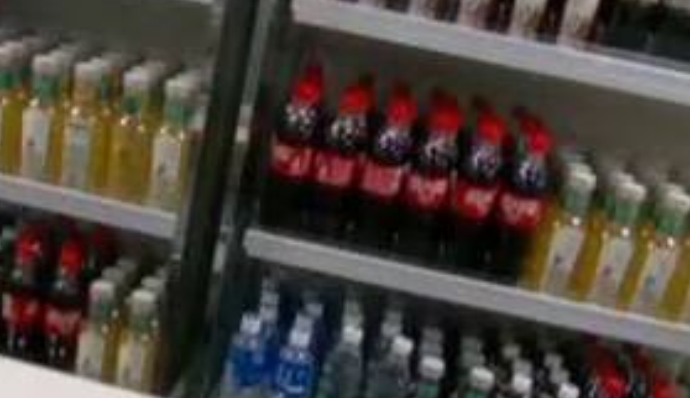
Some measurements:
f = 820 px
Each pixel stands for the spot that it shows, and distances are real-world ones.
(1) Tell me the distance between point (528, 124) and point (614, 149). Round it. Spell it out.
Solution: one foot
(2) Need depth of point (320, 325) from the camera. Round it. Spell it out.
Solution: five feet
(3) Give me the depth of point (528, 124). Round it. Spell it out.
Solution: five feet
